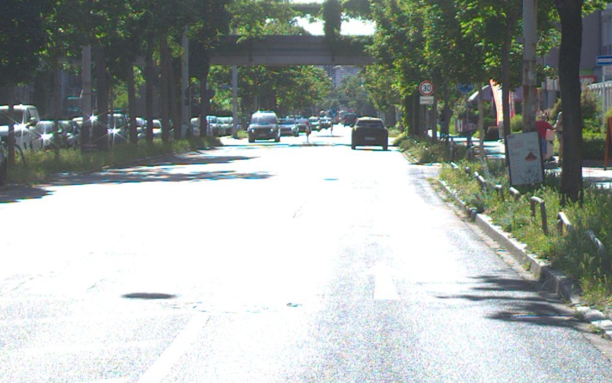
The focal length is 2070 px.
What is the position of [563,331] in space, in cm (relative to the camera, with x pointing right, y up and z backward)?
(194, -105, -1558)

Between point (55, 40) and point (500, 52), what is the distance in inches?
467

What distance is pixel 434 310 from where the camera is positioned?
17345mm

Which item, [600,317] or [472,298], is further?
[472,298]

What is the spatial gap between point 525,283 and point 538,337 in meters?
5.26

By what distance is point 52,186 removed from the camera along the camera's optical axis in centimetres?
5072

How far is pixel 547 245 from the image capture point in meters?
24.1

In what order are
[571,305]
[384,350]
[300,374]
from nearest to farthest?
1. [300,374]
2. [384,350]
3. [571,305]

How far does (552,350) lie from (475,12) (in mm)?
35082

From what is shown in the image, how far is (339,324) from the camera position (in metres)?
15.9

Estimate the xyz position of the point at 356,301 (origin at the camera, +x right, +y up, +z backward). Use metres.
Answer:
(0.44, -0.95, -18.13)

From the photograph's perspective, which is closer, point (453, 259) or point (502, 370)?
point (502, 370)

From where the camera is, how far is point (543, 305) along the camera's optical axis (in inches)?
703

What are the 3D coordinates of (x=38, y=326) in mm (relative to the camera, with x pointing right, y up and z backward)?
(-2001, -999, -15639)

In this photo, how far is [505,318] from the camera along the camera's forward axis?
54.9ft

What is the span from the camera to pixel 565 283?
19.8m

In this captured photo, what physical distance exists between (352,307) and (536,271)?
4.93 metres

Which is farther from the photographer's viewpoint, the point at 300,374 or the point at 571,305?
the point at 571,305

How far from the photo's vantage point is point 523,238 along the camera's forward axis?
26.7 meters

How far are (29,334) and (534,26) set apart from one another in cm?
2841

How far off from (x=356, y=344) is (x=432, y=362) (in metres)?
0.97

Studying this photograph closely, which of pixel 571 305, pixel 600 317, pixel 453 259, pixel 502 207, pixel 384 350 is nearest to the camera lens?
pixel 384 350

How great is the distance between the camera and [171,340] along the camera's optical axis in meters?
14.7
